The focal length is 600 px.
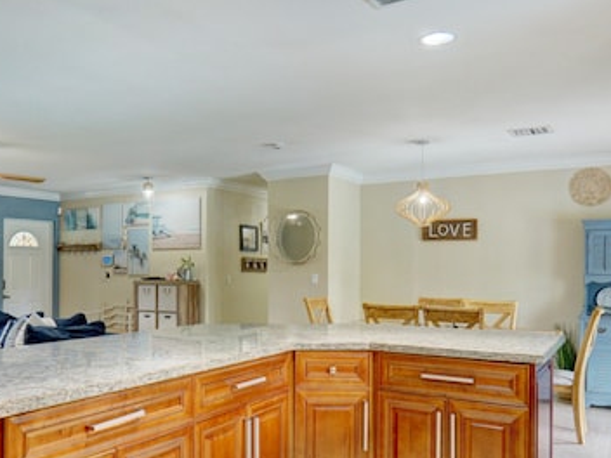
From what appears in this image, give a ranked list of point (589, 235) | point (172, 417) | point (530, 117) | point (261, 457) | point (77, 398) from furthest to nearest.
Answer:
point (589, 235) > point (530, 117) > point (261, 457) > point (172, 417) > point (77, 398)

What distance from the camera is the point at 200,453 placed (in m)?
2.42

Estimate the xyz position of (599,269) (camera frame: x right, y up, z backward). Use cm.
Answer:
(277, -40, -613)

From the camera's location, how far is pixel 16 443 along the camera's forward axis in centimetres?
166

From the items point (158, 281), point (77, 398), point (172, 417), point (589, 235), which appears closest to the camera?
point (77, 398)

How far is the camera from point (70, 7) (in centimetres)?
255

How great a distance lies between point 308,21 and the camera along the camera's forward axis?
282 cm

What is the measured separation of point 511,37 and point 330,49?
0.88 metres

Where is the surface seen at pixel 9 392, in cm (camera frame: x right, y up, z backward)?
(-91, -51, -172)

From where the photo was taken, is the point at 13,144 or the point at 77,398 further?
the point at 13,144

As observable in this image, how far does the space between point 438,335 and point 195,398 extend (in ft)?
5.22

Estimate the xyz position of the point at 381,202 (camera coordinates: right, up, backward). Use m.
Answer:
(0.89, 0.32, -7.53)

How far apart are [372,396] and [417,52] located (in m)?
1.82

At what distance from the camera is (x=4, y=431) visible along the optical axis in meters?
1.64

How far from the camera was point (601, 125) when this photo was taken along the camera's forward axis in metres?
5.13

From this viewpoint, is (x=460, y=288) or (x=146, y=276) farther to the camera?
(x=146, y=276)

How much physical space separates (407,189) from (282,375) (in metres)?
4.74

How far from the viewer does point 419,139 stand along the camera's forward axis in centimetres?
554

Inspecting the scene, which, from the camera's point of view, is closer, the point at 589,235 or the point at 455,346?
the point at 455,346

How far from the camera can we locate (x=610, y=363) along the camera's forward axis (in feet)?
19.2

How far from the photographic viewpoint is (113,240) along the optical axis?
8.61 meters

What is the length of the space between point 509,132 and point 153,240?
497cm

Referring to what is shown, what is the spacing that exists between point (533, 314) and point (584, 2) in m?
4.49
